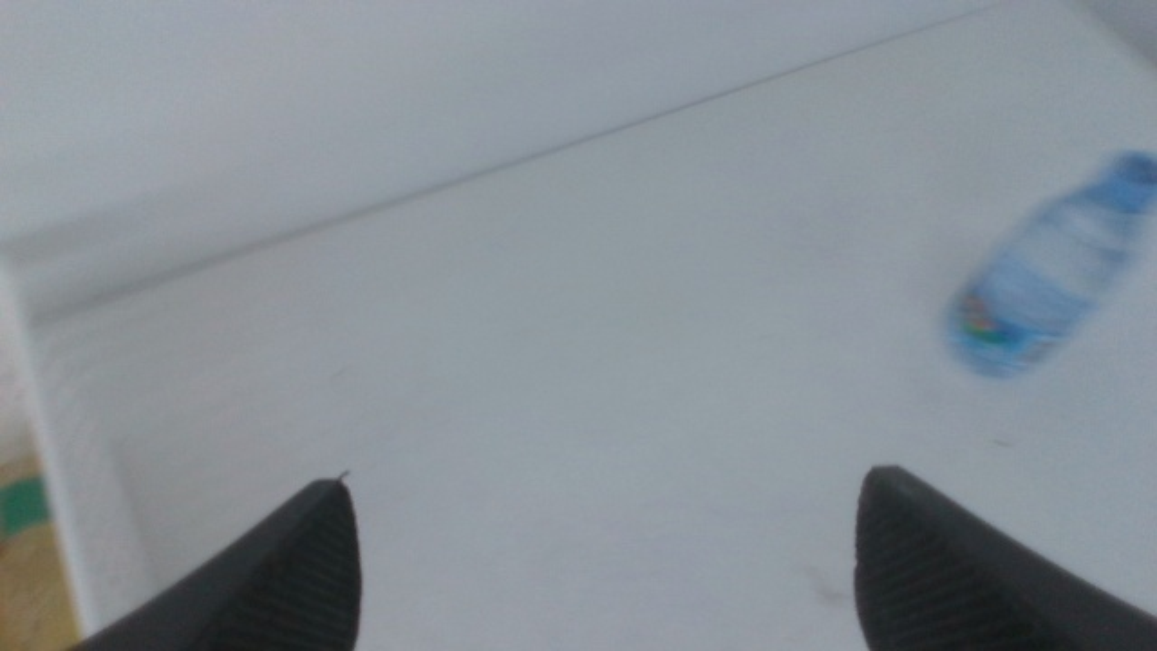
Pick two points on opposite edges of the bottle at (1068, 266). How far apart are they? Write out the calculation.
Real size ~ 5.4 cm
Opposite edges: (1023, 224), (1099, 295)
Size in pixels = sqrt((1099 - 1023)**2 + (295 - 224)**2) = 104 px
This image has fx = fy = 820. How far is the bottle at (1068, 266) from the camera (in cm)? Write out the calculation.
Distance = focal length * real size / size in pixels = 820 * 5.4 / 104 = 42.6 cm
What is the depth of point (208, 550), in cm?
45.6
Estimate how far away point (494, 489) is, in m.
0.48
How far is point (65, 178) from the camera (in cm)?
45.8
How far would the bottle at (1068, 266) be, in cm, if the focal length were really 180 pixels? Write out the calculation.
Distance = focal length * real size / size in pixels = 180 * 5.4 / 104 = 9.3 cm
